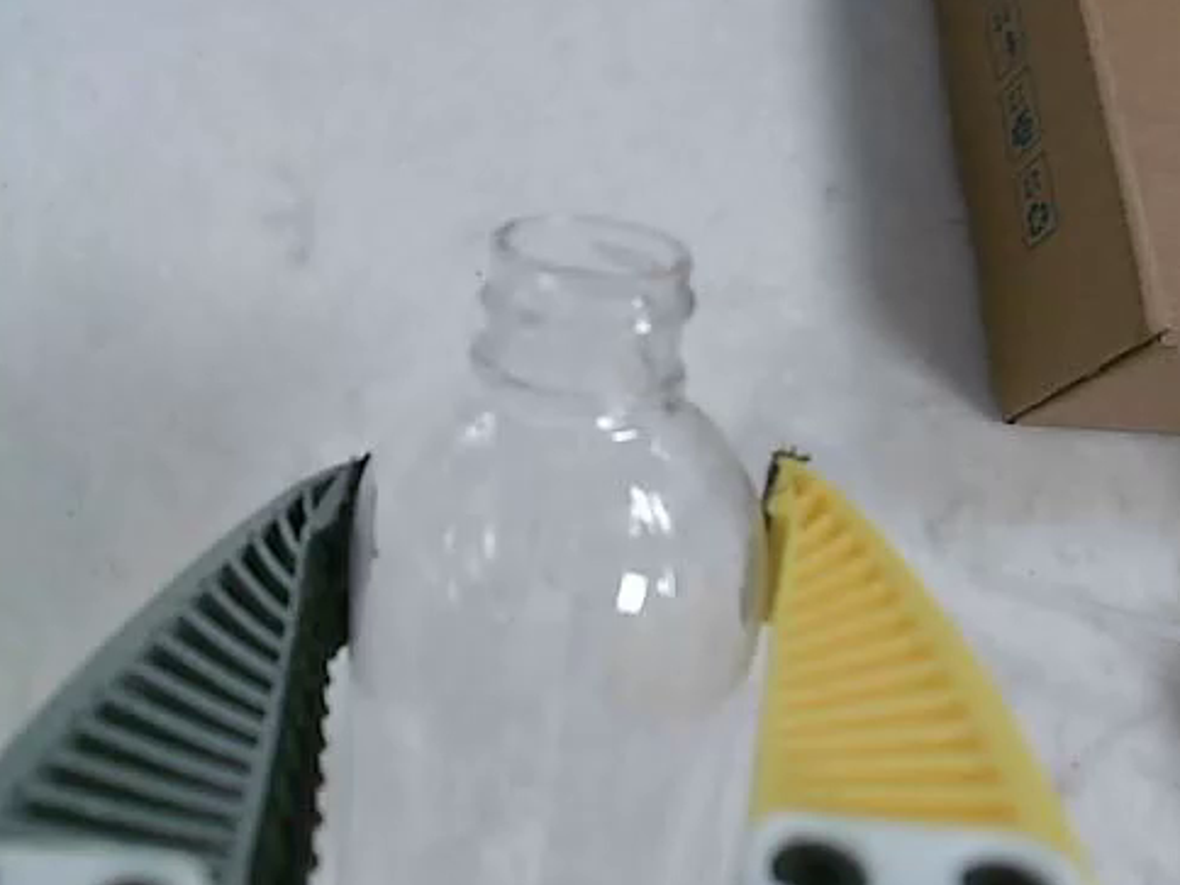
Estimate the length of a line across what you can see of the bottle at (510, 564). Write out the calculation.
True size ~ 4.7 cm
Edges: (354, 557), (760, 577)
Size in pixels = sqrt((760 - 354)**2 + (577 - 557)**2) = 406 px
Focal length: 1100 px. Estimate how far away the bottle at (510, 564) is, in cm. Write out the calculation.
Depth = focal length * true size / size in pixels = 1100 * 4.7 / 406 = 12.7 cm
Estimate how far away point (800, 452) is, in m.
0.236
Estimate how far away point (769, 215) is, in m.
0.263
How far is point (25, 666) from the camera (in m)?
0.200
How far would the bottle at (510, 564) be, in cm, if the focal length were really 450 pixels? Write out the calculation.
Depth = focal length * true size / size in pixels = 450 * 4.7 / 406 = 5.2 cm
